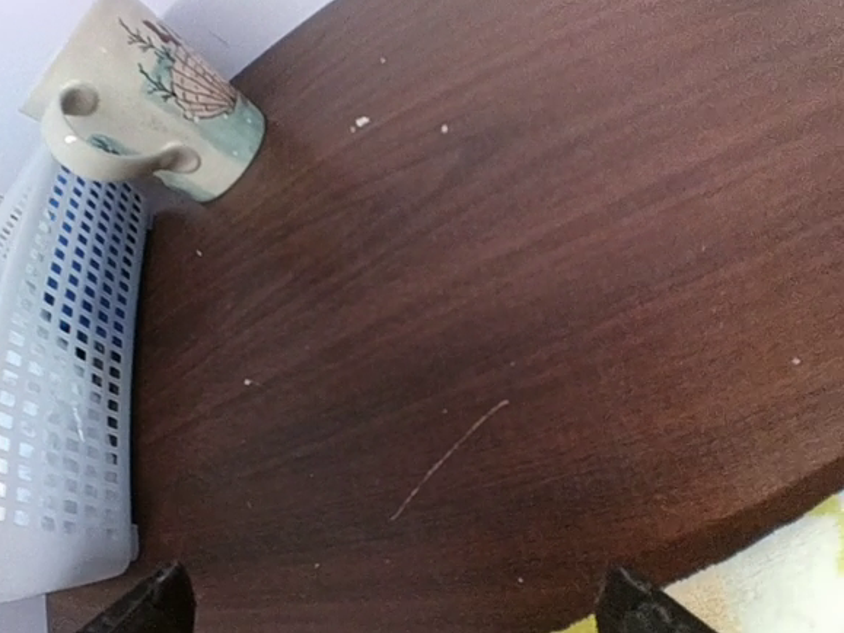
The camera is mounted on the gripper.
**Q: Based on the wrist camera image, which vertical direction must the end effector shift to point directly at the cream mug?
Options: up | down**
up

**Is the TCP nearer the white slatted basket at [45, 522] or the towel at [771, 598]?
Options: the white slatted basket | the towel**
the towel

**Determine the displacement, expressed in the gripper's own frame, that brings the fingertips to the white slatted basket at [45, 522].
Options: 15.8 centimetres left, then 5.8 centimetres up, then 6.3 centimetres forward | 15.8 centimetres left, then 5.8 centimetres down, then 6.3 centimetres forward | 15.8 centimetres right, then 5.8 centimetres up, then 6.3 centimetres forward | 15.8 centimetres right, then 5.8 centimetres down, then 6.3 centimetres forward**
15.8 centimetres left, then 5.8 centimetres down, then 6.3 centimetres forward

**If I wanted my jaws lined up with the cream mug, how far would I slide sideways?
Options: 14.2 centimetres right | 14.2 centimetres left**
14.2 centimetres left

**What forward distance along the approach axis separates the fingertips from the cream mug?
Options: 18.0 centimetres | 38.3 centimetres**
18.0 centimetres

